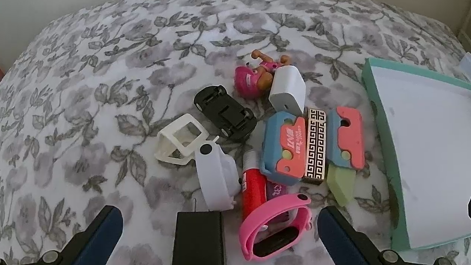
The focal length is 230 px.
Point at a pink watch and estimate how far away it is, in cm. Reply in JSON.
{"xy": [274, 227], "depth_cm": 18.6}
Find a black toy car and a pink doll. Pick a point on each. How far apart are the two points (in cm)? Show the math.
Black toy car: pixel (224, 112), depth ~ 22.2 cm
Pink doll: pixel (254, 76), depth ~ 22.9 cm
Gap across the image ~ 5.0 cm
Depth gap = 22.9 - 22.2 = 0.7 cm
Distance = sqrt(gap across the image**2 + depth gap**2) = sqrt(5.0**2 + 0.7**2) = 5.0 cm
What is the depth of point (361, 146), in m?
0.190
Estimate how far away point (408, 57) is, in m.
0.264
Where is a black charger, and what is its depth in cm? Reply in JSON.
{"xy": [199, 242], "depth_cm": 16.3}
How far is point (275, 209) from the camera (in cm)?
15.4
